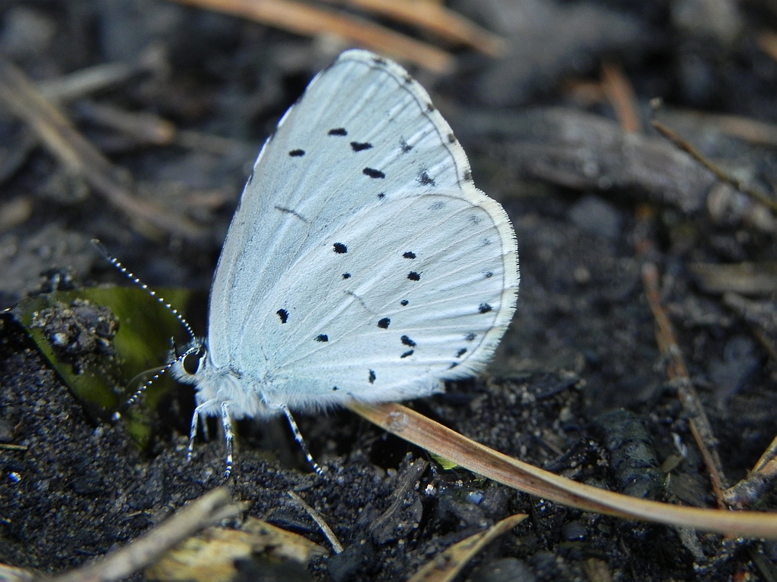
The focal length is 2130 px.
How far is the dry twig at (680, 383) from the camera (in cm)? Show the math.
Edge pixels: (642, 263), (724, 504)
Physical size ≈ 1.2 cm
Size in the image = √((724 - 642)² + (504 - 263)²) = 255 px
Distance from the camera = focal length × physical size / size in the image = 2130 × 1.2 / 255 = 10.0 cm
